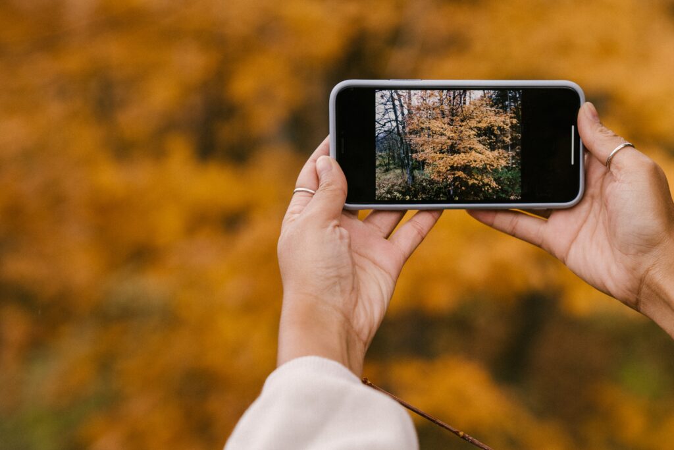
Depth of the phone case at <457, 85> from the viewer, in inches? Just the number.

15.1

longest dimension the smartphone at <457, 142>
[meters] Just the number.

0.149

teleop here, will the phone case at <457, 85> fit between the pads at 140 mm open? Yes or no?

Yes

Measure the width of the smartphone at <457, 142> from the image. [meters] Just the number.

0.075

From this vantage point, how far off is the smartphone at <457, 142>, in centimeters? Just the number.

38.9

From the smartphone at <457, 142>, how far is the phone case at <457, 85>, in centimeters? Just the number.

3.3

